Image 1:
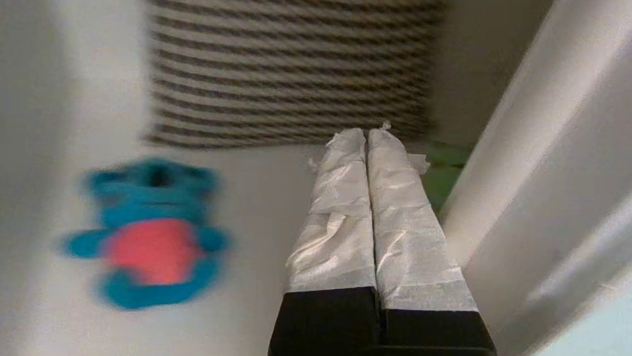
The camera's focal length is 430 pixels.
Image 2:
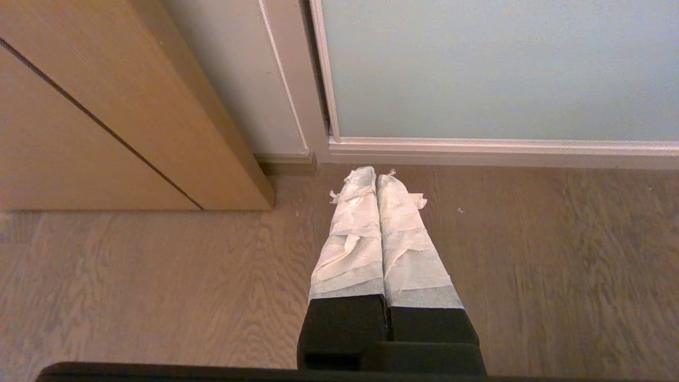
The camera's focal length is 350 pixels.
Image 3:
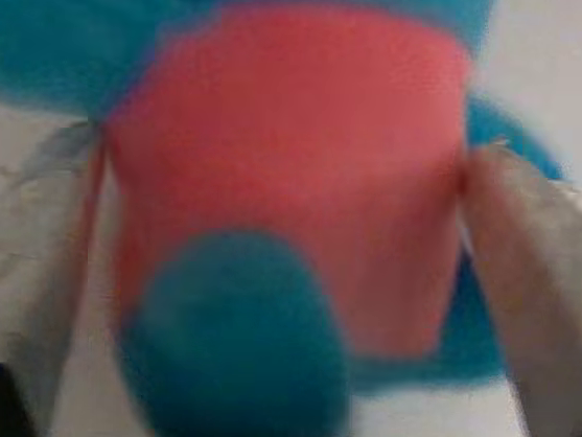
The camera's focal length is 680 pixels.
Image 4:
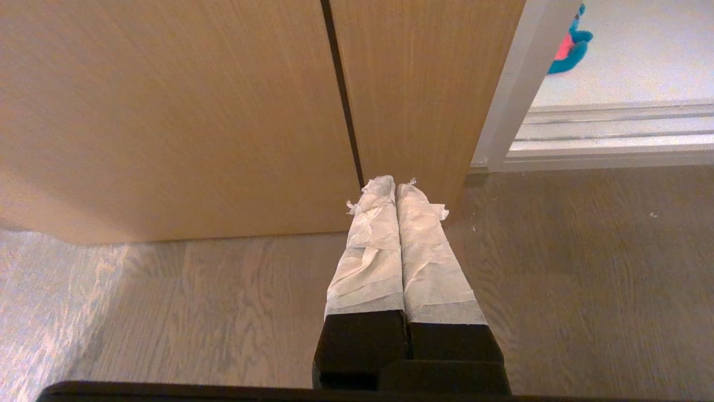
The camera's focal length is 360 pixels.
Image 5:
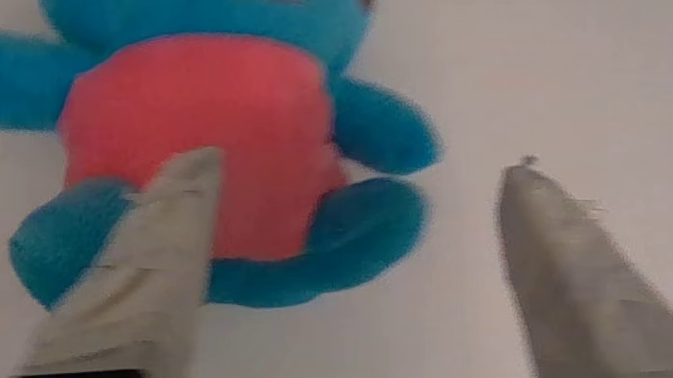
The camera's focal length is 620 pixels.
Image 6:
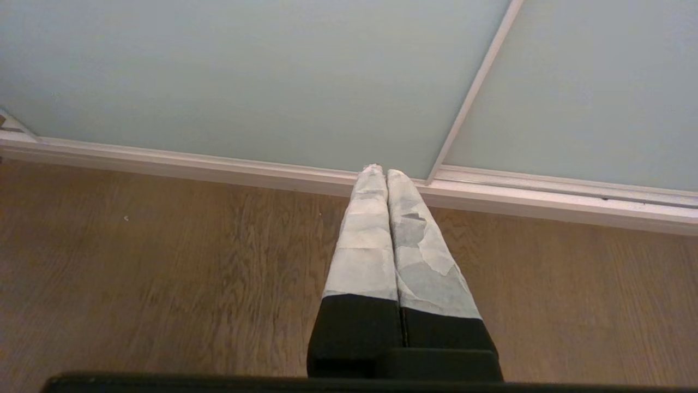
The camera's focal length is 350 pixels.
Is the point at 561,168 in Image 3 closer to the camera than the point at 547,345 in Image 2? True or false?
True
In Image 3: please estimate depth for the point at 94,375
171 mm
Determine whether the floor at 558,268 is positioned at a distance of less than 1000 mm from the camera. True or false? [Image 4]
True
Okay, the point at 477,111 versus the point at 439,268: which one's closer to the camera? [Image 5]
The point at 439,268
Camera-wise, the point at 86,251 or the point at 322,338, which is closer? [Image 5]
The point at 86,251
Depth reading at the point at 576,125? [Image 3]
213 mm
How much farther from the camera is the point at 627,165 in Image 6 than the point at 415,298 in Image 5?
373 mm
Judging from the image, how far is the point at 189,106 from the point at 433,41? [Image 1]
359 mm
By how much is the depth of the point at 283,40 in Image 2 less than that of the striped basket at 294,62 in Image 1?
90 mm
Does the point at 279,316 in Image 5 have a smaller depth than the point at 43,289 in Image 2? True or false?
True
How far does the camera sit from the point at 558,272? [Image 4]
677 mm
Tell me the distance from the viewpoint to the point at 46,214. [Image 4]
627 mm
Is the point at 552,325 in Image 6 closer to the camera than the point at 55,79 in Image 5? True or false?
False
